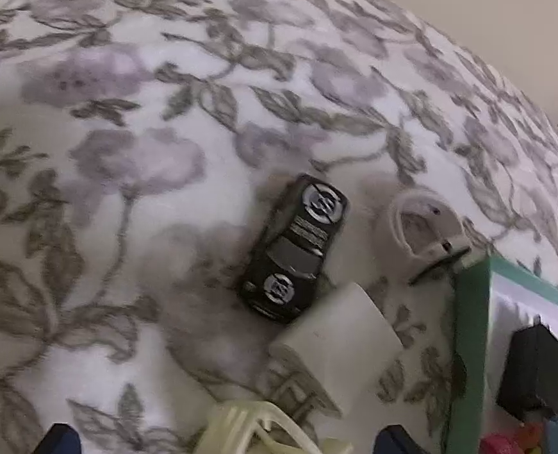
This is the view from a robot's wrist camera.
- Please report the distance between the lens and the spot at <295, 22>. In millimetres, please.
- 286 millimetres
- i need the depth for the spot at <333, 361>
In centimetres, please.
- 14.4 centimetres
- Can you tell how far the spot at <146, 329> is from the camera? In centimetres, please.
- 15.1 centimetres
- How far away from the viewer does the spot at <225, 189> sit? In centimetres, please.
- 19.4 centimetres
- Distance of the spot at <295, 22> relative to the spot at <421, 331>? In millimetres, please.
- 242 millimetres
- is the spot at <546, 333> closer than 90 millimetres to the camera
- no
